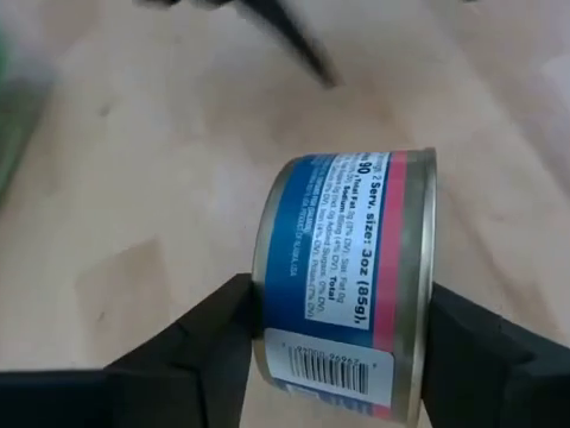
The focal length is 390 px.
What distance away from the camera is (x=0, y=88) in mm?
228

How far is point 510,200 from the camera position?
0.171 meters

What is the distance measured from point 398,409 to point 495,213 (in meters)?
0.116

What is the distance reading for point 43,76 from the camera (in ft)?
0.837

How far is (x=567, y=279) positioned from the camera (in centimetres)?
15.5

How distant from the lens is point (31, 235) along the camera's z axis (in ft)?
0.698

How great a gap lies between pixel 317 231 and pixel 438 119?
13.4 cm

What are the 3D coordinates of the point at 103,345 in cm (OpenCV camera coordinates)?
(-8.6, 6.3, 18.2)

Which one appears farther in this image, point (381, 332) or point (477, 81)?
point (477, 81)

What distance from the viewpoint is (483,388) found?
2.51 inches

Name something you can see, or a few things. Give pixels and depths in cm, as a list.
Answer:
- blue-labelled can [346, 279]: 8.4 cm

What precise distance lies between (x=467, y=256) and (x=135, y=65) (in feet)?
0.723

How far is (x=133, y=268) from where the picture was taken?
19.4 centimetres

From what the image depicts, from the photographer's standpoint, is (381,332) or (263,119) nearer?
(381,332)

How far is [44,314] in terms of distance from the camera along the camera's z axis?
19.4cm

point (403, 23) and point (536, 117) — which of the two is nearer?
point (536, 117)

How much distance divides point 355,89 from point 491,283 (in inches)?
4.64

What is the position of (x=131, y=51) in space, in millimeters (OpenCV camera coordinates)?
(-99, -105, 249)
